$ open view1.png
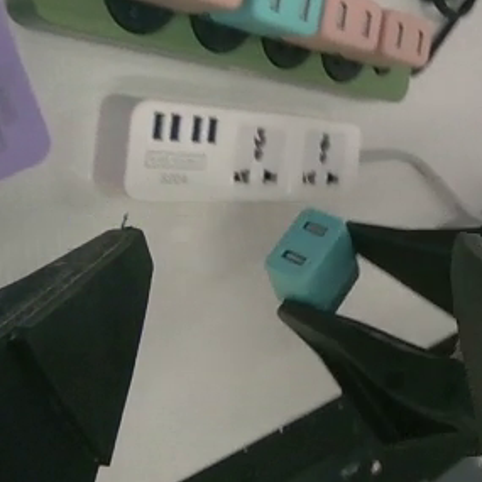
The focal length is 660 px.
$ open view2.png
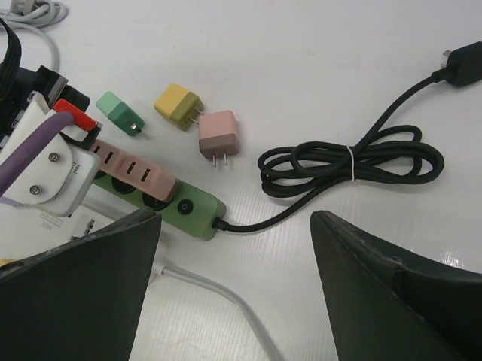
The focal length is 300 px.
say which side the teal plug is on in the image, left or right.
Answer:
left
